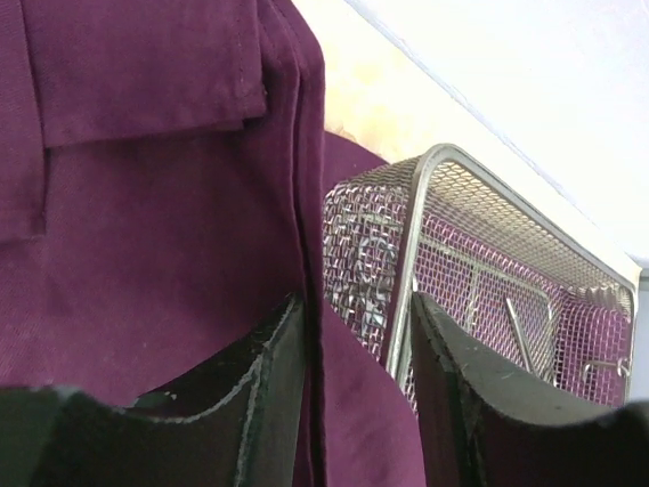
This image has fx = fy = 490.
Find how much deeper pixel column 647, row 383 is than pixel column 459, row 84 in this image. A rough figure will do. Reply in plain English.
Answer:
The camera's distance to pixel column 647, row 383 is greater than its distance to pixel column 459, row 84 by 42 centimetres.
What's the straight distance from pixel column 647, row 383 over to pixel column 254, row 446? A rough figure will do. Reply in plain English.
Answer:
The segment joining pixel column 647, row 383 and pixel column 254, row 446 has a length of 85 centimetres.
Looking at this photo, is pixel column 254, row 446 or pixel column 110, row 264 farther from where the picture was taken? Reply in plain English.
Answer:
Seen from the camera, of pixel column 254, row 446 and pixel column 110, row 264 the further one is pixel column 110, row 264.
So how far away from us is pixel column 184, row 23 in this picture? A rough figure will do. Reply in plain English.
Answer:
The z-distance from the camera to pixel column 184, row 23 is 15 centimetres.
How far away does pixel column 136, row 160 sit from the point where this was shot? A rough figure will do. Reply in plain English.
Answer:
The camera sees pixel column 136, row 160 at a depth of 16 centimetres.
